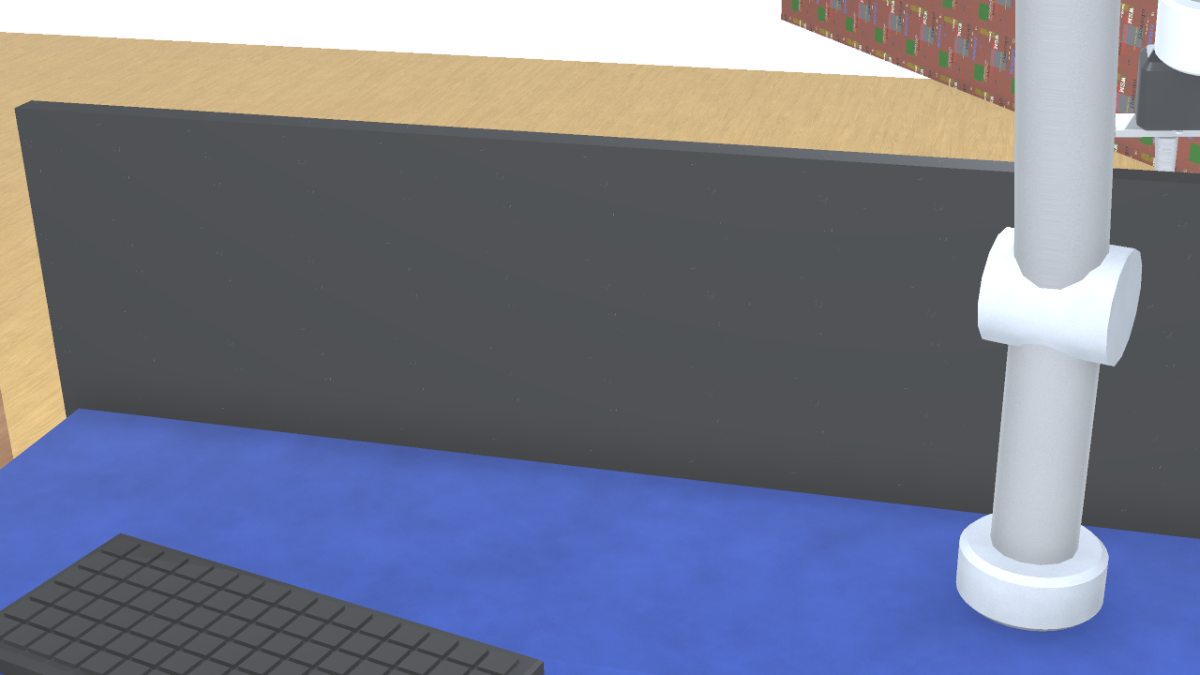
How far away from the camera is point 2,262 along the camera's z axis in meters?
3.583

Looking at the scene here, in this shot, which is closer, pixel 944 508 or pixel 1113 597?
pixel 1113 597

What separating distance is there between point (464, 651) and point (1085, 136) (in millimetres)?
415

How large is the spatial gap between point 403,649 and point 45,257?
0.455 meters

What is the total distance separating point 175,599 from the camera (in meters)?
0.911

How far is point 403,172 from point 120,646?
1.133 feet

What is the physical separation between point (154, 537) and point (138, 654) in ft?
0.512

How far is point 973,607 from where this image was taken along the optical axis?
91.2 cm

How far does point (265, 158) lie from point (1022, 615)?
555 mm

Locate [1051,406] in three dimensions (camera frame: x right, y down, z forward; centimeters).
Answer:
(24.1, 3.7, 85.7)

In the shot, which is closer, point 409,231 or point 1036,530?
point 1036,530

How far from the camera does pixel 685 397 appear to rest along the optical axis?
1.042 m

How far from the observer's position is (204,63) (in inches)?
206.80

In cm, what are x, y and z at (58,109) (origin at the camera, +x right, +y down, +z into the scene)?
(-36.7, -15.5, 108.8)

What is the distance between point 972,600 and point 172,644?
1.465 feet

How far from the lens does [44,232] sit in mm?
1127

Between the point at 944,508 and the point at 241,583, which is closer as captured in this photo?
the point at 241,583

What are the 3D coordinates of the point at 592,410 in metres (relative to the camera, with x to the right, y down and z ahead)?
(-0.005, 0.048, 1.064)

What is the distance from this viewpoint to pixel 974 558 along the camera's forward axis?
35.69 inches

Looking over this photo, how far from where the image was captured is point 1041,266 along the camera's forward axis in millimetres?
823

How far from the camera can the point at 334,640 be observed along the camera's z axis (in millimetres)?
871
